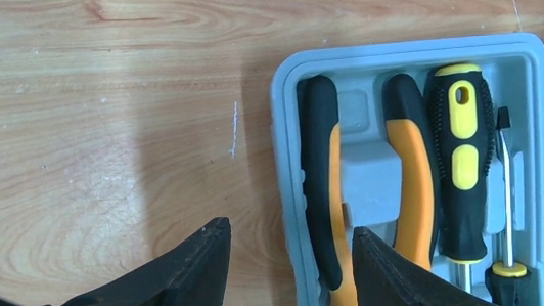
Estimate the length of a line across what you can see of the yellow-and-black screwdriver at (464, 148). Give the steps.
Actual size ≈ 8.2 cm
Opposite edges: (457, 65), (474, 262)
Size in the image = √((474 - 457)² + (262 - 65)²) = 198 px
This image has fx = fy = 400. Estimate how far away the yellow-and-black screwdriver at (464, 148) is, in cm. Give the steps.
Depth = focal length · actual size / size in the image = 400 · 8.2 / 198 = 16.6 cm
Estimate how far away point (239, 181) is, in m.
0.166
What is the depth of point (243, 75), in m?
0.161
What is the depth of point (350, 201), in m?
0.157
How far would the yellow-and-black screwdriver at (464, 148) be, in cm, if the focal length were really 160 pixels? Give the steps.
Depth = focal length · actual size / size in the image = 160 · 8.2 / 198 = 6.6 cm
